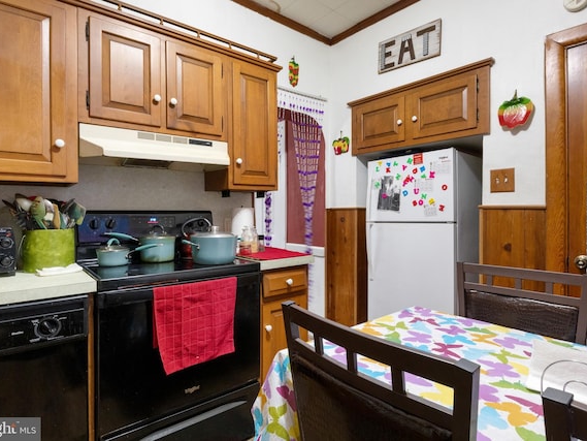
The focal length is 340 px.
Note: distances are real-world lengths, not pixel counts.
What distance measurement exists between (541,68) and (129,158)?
2.35 m

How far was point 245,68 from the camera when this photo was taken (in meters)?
2.17

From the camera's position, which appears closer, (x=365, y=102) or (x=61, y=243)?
(x=61, y=243)

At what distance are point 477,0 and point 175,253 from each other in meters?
2.53

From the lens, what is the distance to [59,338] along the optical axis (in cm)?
130

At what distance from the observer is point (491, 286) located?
137cm

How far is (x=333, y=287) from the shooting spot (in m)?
3.16

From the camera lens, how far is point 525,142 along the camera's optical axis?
6.65 ft

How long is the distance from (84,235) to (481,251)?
235 cm

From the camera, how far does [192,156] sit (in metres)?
1.89

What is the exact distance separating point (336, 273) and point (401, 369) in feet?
8.59

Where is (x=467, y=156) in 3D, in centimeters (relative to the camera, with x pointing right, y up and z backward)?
(121, 44, -235)

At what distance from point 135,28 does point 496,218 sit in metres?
2.33

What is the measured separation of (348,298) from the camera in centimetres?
299

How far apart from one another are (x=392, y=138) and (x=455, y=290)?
4.02ft

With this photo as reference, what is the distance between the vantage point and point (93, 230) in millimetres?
1879

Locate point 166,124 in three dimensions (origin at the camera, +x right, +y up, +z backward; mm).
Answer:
(-692, 524, -1883)

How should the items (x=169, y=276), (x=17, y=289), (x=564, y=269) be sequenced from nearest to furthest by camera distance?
(x=17, y=289) → (x=169, y=276) → (x=564, y=269)

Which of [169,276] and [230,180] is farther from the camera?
[230,180]

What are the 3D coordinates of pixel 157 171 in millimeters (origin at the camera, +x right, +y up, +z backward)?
(-867, 309, -2199)

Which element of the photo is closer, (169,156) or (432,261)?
(169,156)

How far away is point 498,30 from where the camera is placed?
2.12 metres

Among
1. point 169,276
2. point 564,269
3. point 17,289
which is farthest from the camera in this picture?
point 564,269
